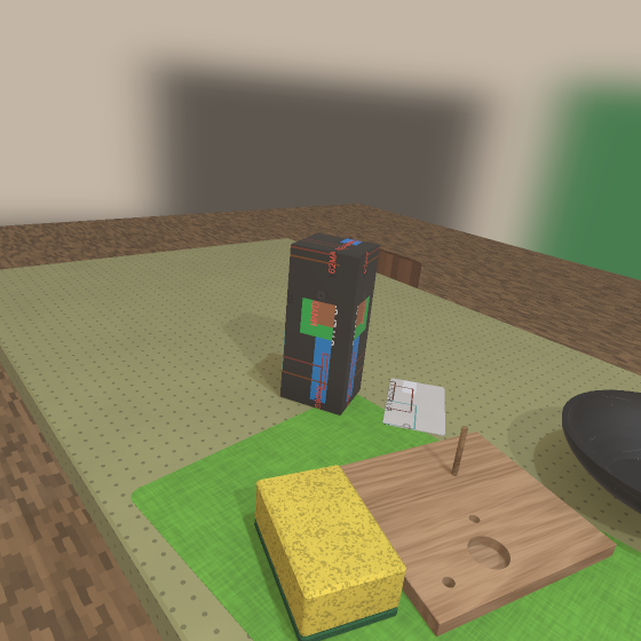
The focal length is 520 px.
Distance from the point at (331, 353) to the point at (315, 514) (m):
0.17
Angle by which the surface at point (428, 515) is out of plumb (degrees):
90
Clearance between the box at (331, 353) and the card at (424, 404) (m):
0.03
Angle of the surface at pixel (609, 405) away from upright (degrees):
33
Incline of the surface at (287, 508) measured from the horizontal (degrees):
0
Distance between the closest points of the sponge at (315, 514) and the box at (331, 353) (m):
0.11
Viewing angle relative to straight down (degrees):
68
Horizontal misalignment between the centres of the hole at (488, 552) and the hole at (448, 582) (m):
0.04
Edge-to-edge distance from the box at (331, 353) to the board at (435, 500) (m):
0.07
